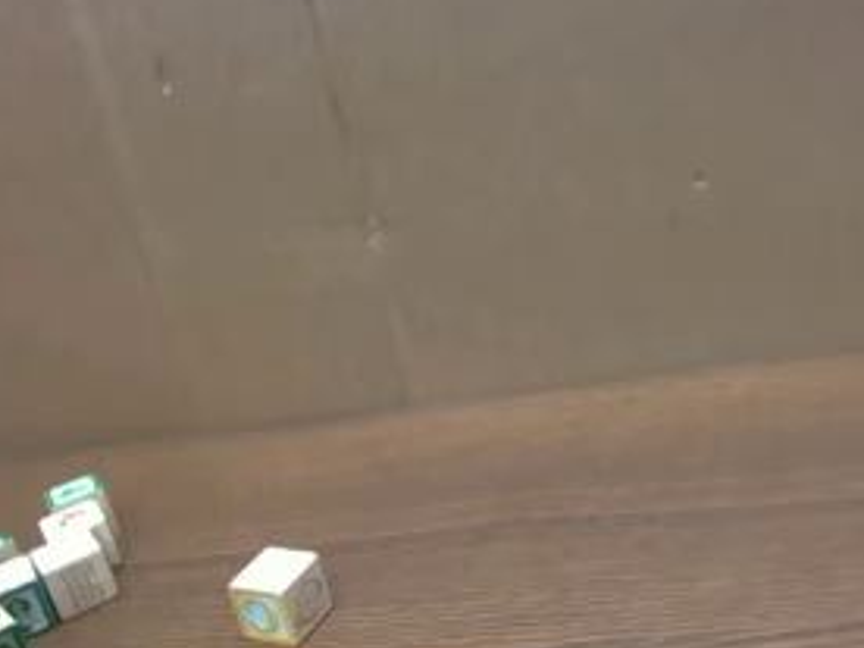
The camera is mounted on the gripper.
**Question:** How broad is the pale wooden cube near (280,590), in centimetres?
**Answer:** 4.6 centimetres

